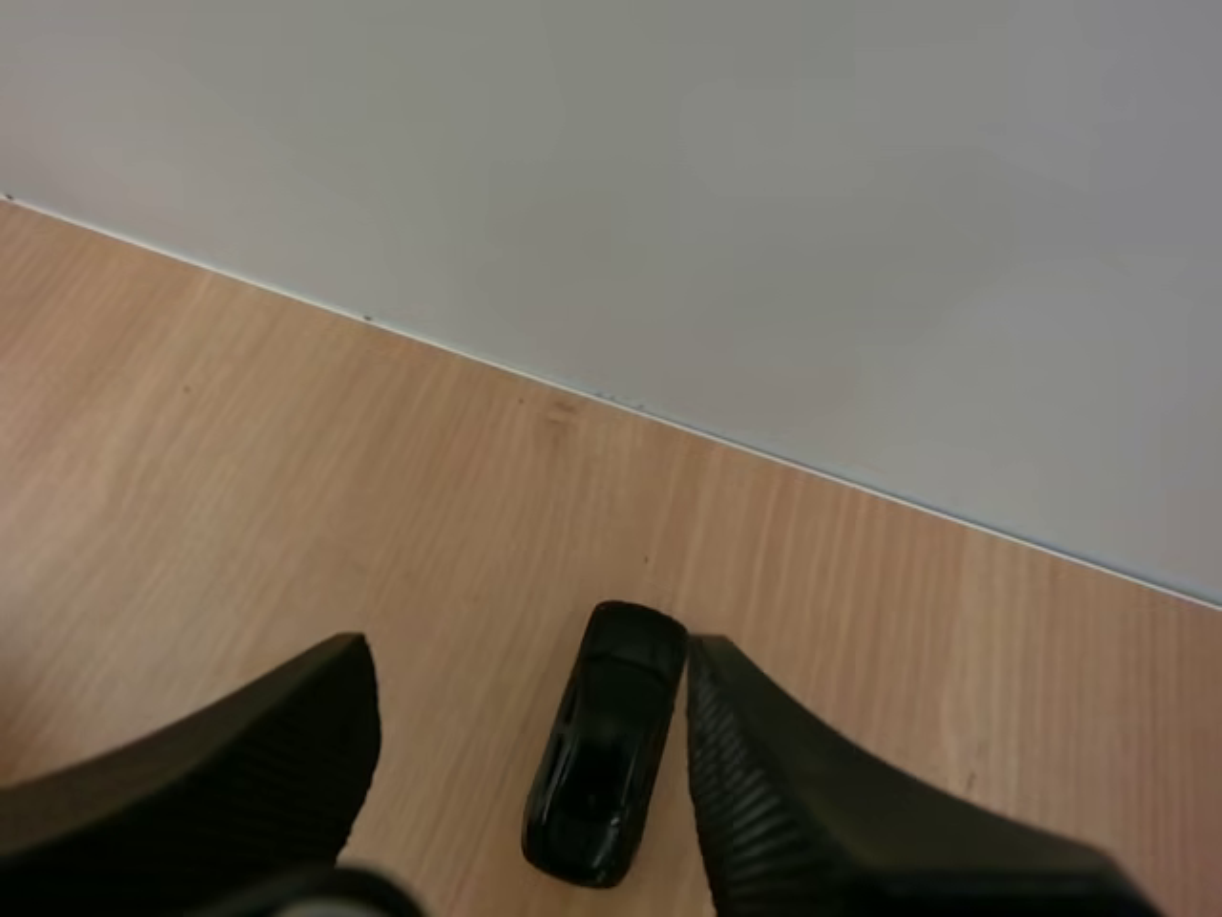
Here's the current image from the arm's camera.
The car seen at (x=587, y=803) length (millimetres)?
It measures roughly 65 mm.

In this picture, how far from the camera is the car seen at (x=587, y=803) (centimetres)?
It's about 16.6 cm away.

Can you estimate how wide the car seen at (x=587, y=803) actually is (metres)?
Best guess: 0.026 m.

